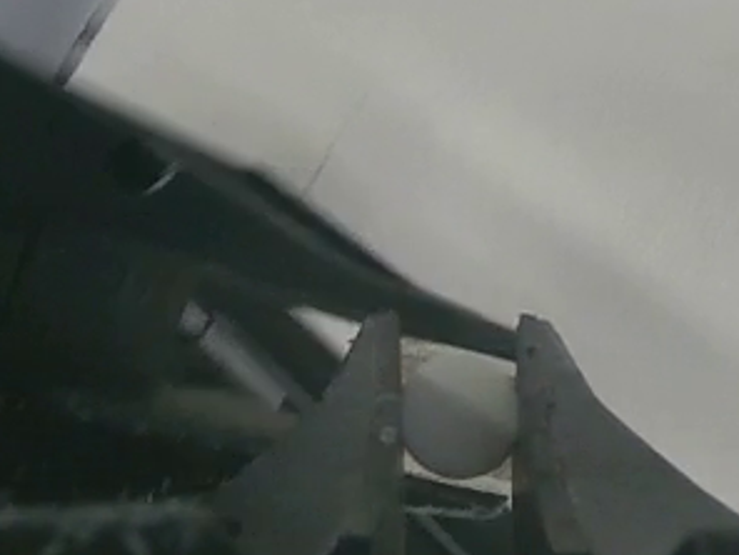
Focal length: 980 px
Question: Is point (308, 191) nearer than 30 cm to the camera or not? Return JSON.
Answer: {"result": false}

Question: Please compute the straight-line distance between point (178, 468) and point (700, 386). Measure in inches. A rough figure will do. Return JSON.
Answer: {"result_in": 11}

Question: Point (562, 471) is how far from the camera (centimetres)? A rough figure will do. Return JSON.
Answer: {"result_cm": 9}

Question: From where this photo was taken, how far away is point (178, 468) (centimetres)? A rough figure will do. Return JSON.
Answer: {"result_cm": 16}

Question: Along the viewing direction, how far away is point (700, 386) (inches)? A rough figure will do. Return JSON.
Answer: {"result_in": 15}

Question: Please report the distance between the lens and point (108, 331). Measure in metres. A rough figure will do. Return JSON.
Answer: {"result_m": 0.16}

